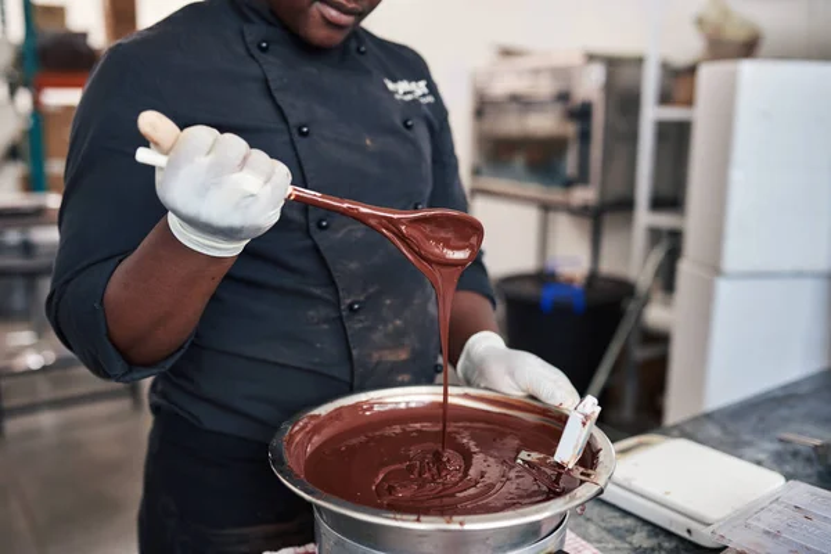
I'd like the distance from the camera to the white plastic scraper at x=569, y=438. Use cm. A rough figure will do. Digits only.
104
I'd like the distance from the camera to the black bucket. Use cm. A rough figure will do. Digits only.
262
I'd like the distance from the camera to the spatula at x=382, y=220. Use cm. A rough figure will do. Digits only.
110
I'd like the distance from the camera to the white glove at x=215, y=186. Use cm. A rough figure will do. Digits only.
97
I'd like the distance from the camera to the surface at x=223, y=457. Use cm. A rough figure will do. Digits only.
129
